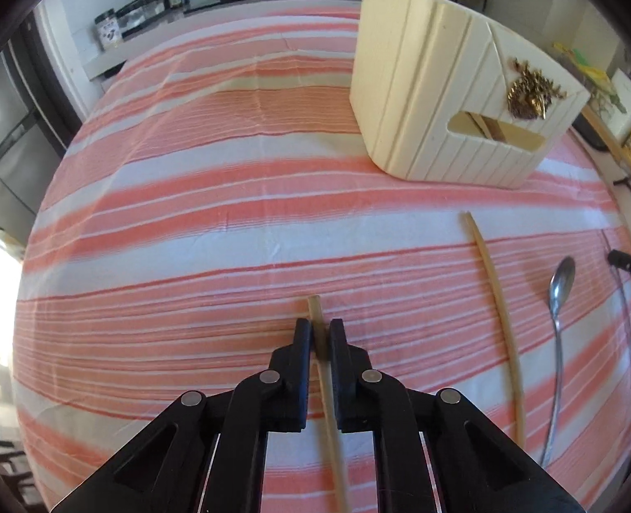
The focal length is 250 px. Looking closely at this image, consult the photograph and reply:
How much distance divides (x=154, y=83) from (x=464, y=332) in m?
0.43

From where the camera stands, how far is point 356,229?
145 mm

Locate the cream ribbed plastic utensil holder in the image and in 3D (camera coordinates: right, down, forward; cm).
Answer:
(434, 113), at (6.4, -7.8, 11.1)

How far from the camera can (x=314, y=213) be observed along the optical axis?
14.9 centimetres

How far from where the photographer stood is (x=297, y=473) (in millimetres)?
91

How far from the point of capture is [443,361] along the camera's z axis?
11.5 cm

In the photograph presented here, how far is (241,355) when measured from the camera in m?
0.12

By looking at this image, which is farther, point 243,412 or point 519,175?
point 519,175

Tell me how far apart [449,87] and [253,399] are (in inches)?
6.16

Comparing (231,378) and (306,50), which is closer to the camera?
(231,378)

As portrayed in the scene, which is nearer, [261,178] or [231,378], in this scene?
[231,378]

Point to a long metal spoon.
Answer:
(560, 284)

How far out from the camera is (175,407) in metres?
0.06

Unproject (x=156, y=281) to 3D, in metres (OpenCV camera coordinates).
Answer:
(-0.094, 0.014, 0.128)

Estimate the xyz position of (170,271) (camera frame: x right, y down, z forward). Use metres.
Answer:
(-0.084, 0.008, 0.131)

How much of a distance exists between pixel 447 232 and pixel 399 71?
10.2cm

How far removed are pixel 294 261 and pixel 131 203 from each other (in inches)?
5.16

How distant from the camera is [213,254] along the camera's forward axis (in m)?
0.14

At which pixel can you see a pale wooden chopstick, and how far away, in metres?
[327, 406], 0.107 metres

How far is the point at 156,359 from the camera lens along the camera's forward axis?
11.1 centimetres
